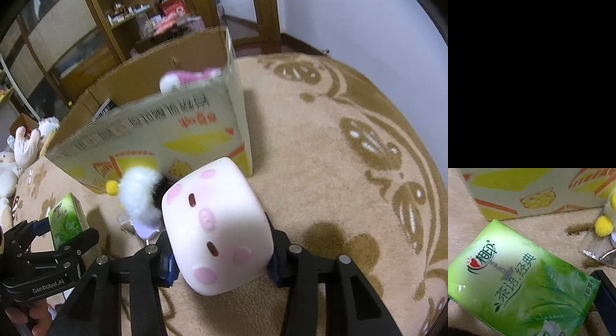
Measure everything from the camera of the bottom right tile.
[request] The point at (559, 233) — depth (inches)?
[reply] 6.6 in
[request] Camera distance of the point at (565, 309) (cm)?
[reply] 8.9 cm
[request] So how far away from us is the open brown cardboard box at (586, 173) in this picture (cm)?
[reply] 11.8 cm
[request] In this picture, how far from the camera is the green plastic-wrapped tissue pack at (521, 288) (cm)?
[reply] 9.0 cm
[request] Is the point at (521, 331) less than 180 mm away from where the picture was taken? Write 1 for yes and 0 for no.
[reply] 1
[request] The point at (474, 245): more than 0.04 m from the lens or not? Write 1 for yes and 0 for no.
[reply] 1
